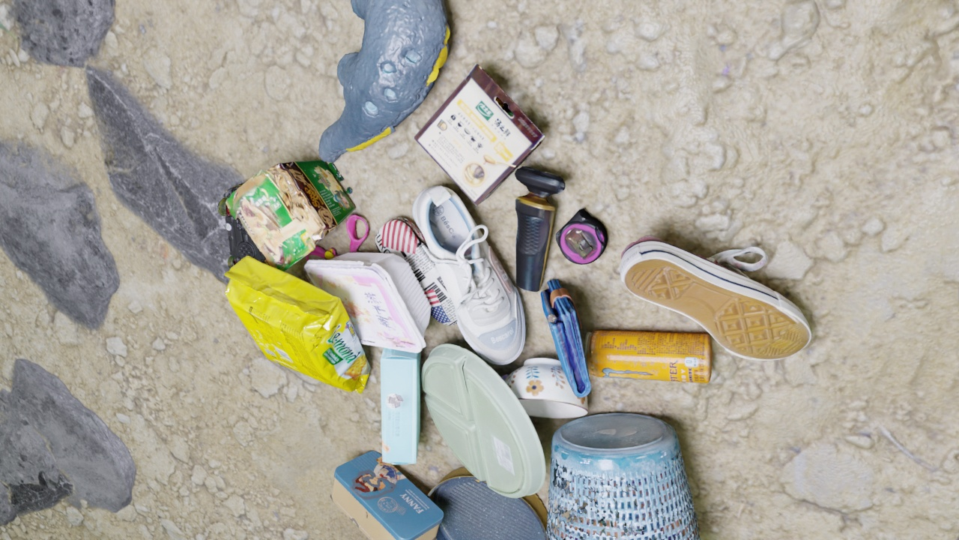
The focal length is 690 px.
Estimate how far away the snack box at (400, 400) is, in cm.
96.5
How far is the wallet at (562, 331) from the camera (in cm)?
81.8
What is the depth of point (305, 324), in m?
0.90
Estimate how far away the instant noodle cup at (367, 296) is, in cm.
90.2
